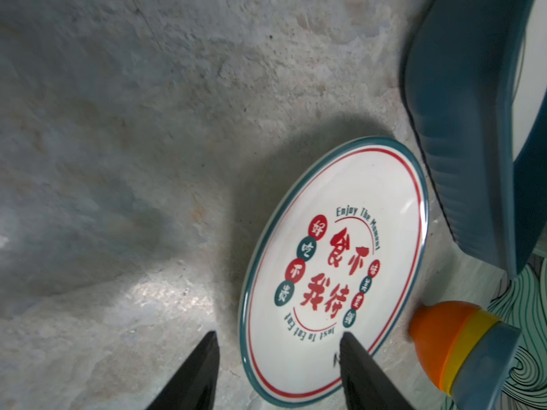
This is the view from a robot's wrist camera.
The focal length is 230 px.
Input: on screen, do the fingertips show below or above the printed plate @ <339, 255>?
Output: The fingertips appear below the printed plate @ <339, 255> in the image.
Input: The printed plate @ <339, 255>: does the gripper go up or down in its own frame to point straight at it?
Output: It's down in the gripper's frame.
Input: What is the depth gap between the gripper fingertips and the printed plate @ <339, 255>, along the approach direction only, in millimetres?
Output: About 92 mm.
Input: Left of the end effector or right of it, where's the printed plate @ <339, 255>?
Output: From what I can see, right.
